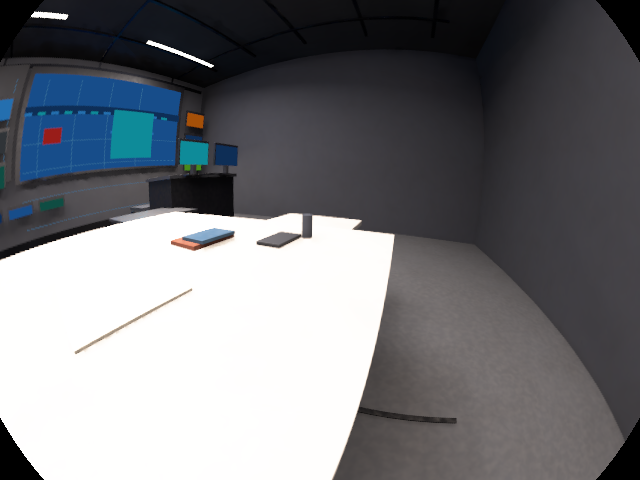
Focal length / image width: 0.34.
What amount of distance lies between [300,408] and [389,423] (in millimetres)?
901

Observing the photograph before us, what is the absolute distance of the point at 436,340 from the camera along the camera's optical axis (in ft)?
4.200

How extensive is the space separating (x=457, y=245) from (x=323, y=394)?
174.17 inches

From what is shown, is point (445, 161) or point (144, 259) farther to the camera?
point (445, 161)

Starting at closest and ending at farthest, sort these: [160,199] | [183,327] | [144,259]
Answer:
[183,327] → [144,259] → [160,199]

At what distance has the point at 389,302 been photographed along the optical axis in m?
1.815

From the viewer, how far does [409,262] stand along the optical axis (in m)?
2.800

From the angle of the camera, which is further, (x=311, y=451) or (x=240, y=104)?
(x=240, y=104)

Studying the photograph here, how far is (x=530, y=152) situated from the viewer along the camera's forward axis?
1.720 metres

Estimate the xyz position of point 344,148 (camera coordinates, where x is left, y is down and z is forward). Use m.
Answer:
(-0.519, -1.938, 4.382)

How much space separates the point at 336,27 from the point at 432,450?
549.4 centimetres

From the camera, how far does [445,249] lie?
11.304 feet

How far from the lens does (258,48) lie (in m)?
3.541

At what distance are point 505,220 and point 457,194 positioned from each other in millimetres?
1401

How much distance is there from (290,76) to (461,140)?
4169mm

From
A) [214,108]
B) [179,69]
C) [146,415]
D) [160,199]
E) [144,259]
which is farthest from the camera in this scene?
[214,108]

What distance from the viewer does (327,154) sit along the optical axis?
178.72 inches

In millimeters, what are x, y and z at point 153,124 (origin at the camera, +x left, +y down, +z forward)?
(4003, -2777, 3720)

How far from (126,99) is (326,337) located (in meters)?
5.929

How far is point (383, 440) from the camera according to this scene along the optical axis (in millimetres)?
636

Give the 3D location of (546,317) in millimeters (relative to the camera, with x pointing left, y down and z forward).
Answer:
(-2236, 765, 1247)

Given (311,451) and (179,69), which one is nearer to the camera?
(311,451)

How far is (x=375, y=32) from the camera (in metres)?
2.867
